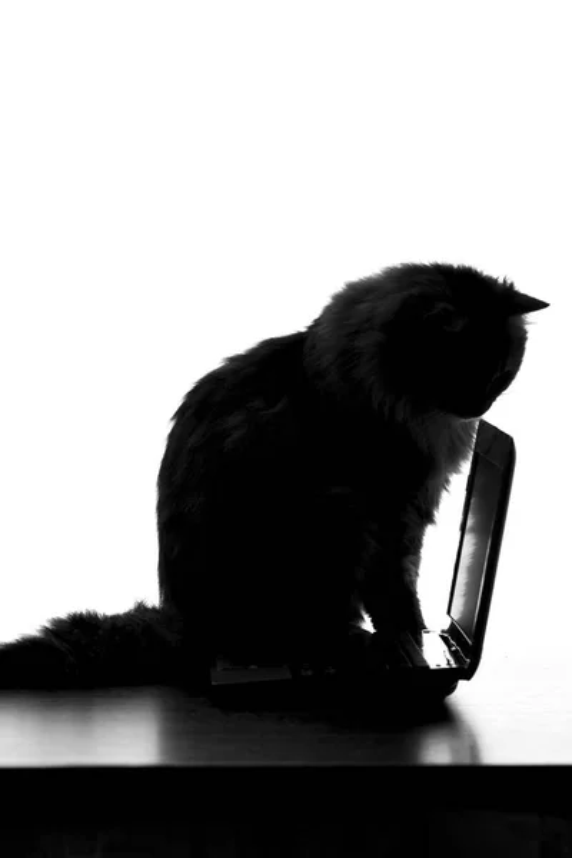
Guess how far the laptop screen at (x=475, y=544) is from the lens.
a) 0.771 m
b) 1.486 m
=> b
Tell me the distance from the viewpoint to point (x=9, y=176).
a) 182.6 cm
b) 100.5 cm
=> a
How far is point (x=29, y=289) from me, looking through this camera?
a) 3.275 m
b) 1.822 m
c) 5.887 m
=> b
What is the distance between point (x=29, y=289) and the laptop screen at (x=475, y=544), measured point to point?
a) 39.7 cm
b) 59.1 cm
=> b
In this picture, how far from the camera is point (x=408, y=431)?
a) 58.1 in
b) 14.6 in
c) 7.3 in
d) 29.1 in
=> a
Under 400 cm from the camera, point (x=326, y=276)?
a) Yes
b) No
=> a
